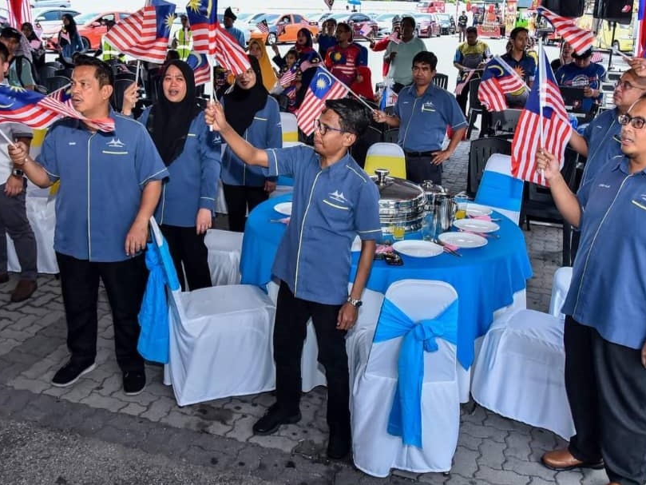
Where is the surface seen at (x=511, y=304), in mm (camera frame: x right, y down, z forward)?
(1136, 371, 4128)

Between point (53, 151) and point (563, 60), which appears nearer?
point (53, 151)

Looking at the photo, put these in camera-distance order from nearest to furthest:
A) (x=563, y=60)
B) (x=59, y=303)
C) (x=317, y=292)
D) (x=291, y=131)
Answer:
(x=317, y=292), (x=59, y=303), (x=291, y=131), (x=563, y=60)

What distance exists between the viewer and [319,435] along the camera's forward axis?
3.75 m

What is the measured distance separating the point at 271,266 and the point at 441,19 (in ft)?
116

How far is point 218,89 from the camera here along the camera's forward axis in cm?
1003

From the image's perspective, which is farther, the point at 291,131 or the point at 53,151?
the point at 291,131

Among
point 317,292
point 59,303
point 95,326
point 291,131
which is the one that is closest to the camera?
point 317,292

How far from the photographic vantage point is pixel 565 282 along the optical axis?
398cm

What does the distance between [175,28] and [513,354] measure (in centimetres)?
1433

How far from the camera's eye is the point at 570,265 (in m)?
5.75

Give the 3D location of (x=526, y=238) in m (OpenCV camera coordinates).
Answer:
(2.17, -0.04, 7.29)

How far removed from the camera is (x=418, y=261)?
12.6ft

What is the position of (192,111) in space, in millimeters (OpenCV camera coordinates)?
(-844, -843, 4351)

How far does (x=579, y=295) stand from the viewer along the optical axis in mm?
3101

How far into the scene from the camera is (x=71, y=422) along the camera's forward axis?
12.5 feet

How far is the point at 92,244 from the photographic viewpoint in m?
3.81

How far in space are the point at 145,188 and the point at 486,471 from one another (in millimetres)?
2381

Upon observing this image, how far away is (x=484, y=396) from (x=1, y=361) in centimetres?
310

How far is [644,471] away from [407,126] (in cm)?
387

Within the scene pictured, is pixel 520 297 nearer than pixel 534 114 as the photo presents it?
No

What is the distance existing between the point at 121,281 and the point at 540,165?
241 centimetres

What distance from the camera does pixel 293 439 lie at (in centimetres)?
371
